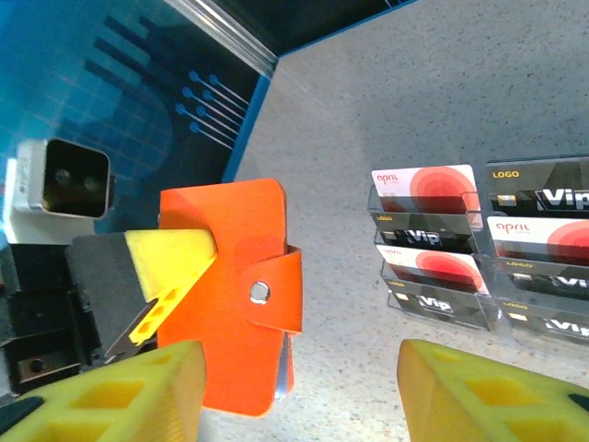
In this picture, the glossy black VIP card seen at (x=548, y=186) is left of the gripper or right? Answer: right
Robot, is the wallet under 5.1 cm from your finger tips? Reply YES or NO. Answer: NO
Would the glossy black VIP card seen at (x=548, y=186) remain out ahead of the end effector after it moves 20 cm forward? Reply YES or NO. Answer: NO
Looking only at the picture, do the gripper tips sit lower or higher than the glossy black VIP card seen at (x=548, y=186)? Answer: lower
